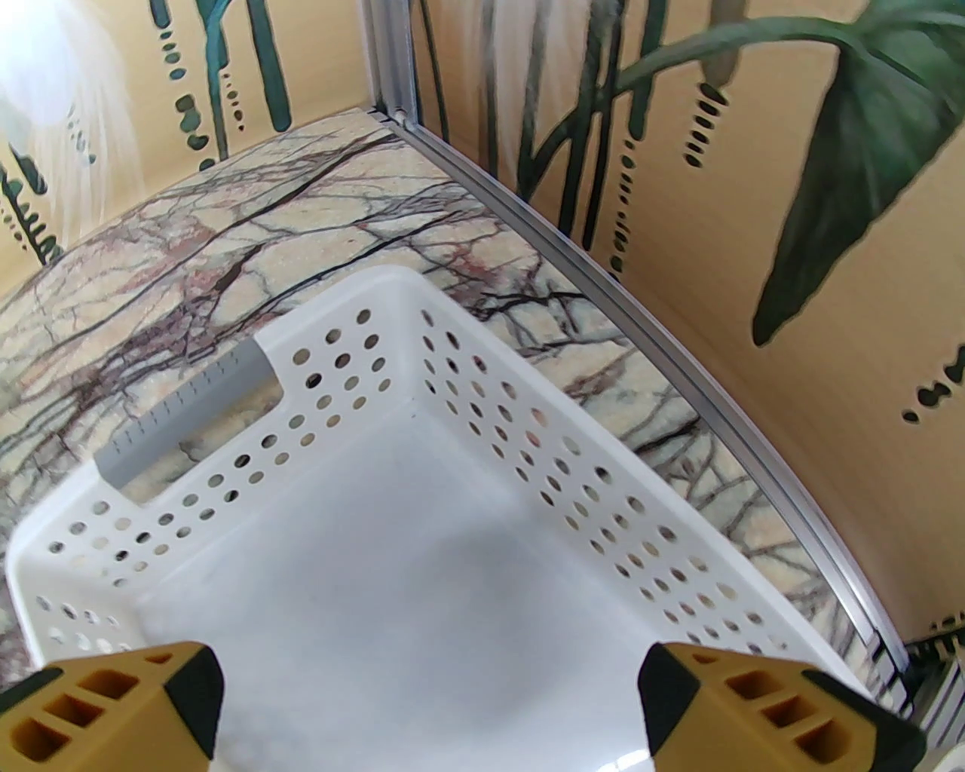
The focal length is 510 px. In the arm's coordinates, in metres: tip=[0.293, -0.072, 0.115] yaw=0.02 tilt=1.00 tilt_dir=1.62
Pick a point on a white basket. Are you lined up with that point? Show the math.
White basket: at (427, 567)
Where the gripper would land, going straight down: (458, 649)
Error right in the image ≈ -0.012 m
Error up in the image ≈ 0.036 m
Image right, in the arm's axes = (cos(yaw), sin(yaw)) = (cos(0.02), sin(0.02)) = (1.000, 0.020)
Image up, in the arm's axes = (-sin(yaw), cos(yaw)) = (-0.020, 1.000)
Move = error right * image right + error up * image up = -0.012 * (1.000, 0.020) + 0.036 * (-0.020, 1.000) = (-0.013, 0.036) m
New position = tip + move = (0.293, -0.072) + (-0.013, 0.036) = (0.280, -0.036) m
Length of the move = sqrt((-0.013)^2 + 0.036^2) = 0.038 m
Lined up (within 0.02 m)? 0.038 >= 0.02, so no
